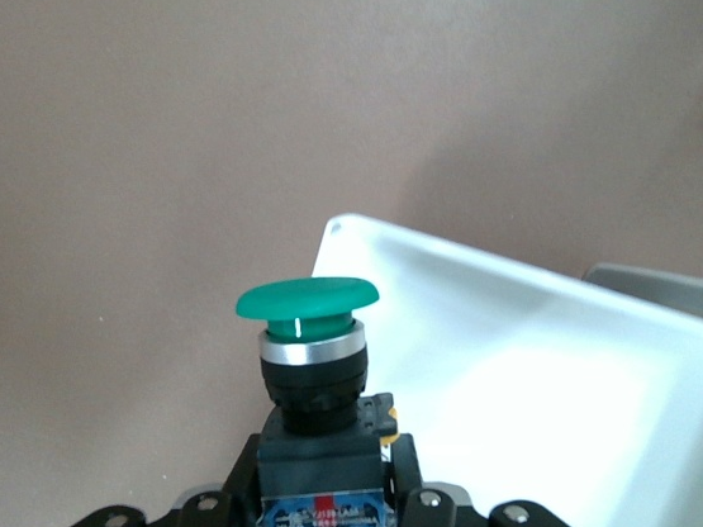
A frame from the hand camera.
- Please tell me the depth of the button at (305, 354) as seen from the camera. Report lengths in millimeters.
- Estimated at 123 millimeters.
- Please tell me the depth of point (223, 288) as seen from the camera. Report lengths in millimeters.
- Estimated at 300 millimeters.
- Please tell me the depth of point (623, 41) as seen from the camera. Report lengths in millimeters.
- Estimated at 276 millimeters.
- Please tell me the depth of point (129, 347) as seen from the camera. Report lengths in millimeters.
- Estimated at 306 millimeters.
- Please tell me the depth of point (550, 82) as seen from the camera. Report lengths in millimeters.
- Estimated at 280 millimeters.
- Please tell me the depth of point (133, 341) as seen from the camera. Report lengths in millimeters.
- Estimated at 305 millimeters.
